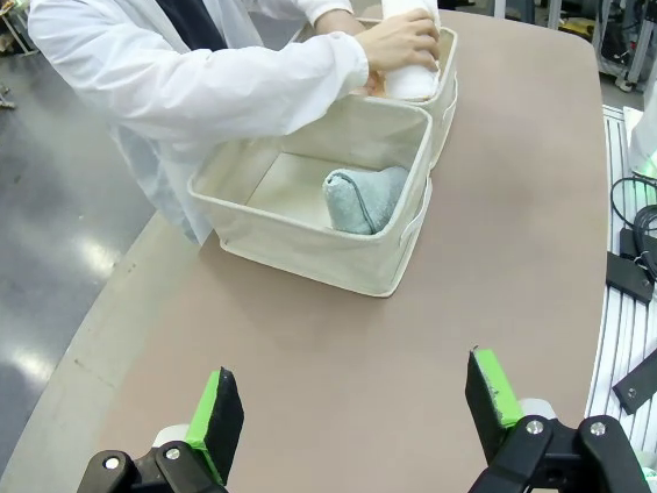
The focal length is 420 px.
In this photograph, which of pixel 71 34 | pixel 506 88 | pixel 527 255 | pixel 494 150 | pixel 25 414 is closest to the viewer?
pixel 71 34

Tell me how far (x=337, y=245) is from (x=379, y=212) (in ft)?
0.219

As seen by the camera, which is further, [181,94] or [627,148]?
[627,148]

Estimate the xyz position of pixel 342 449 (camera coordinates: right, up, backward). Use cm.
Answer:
(1.8, -23.7, -45.4)

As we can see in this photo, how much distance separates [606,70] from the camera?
6.261ft

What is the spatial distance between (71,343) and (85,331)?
95 millimetres

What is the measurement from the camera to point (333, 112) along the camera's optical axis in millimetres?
598

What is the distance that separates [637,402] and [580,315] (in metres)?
0.226

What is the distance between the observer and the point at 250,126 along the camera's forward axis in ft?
1.530

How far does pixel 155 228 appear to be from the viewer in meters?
1.860

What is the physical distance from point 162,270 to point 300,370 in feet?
4.533

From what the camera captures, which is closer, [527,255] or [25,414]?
[527,255]

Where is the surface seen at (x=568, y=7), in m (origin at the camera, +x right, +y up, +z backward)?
(1.674, 1.646, -2.249)

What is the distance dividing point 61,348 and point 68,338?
0.057 metres

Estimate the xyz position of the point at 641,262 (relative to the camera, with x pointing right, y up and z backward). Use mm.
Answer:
(591, -28, -641)

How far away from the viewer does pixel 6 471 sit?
1.257 metres

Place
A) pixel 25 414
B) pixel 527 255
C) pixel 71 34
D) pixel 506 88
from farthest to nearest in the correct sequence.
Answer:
1. pixel 25 414
2. pixel 506 88
3. pixel 527 255
4. pixel 71 34

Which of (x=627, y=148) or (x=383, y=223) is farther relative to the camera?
(x=627, y=148)

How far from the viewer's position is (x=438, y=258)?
569mm

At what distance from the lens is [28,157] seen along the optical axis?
249.1 centimetres

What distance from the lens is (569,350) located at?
1.531 feet

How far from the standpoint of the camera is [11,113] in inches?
117.08

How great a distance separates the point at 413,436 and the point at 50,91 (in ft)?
13.014
